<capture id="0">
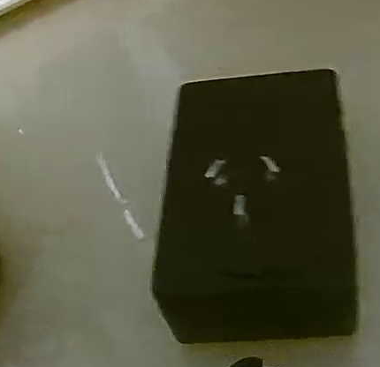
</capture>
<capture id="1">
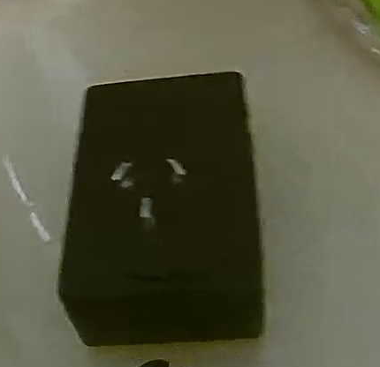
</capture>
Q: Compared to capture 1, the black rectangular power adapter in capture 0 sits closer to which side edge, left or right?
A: Right.
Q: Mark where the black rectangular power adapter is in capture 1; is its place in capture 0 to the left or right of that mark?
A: Right.
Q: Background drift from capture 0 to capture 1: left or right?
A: Left.
